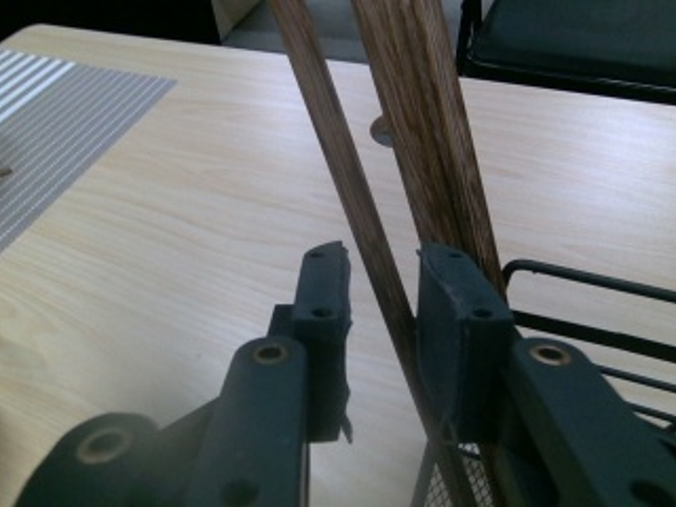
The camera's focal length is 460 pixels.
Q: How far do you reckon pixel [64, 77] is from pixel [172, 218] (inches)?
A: They're about 11.5 inches apart.
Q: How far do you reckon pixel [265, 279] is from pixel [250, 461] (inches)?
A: They're about 10.2 inches apart.
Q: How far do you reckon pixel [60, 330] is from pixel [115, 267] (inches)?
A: They're about 2.2 inches apart.
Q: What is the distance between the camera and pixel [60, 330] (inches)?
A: About 11.9 inches.
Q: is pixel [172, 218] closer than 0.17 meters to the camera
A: No
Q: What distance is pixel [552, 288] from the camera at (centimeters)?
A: Maybe 27.6 centimeters.
